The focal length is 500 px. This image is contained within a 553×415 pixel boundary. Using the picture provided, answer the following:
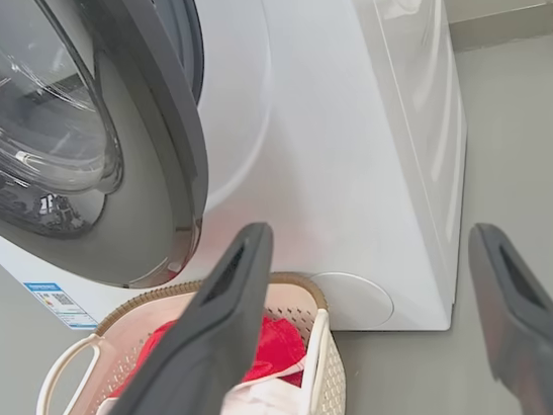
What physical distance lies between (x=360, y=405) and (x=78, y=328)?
0.48 metres

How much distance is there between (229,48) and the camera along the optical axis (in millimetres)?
405

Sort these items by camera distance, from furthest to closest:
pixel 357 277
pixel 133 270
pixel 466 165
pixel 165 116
pixel 466 165 → pixel 357 277 → pixel 133 270 → pixel 165 116

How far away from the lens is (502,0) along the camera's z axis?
0.99m

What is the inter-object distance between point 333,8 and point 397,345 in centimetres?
41.1

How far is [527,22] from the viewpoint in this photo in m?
0.96

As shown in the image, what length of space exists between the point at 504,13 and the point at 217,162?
31.45 inches

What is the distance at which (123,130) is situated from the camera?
31.6 cm

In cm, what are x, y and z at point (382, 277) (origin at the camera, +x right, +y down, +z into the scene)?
(11.2, 7.4, 52.3)

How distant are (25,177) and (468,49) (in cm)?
90.9

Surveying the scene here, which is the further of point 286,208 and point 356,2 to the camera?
point 286,208

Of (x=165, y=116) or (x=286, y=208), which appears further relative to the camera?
(x=286, y=208)

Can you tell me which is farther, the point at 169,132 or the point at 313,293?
the point at 313,293

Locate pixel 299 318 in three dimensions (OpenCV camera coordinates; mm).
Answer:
(27, 120, 559)

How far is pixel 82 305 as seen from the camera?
0.77 meters

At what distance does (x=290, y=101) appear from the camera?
1.321ft

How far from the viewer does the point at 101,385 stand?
60.3cm

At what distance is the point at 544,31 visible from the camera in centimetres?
96.5

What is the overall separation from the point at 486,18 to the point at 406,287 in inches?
29.23

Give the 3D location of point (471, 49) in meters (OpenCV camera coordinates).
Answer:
(0.439, -0.356, 1.045)

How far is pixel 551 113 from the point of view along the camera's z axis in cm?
78.5

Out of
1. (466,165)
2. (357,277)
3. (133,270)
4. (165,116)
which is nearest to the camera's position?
(165,116)

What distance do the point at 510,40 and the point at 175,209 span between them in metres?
0.94
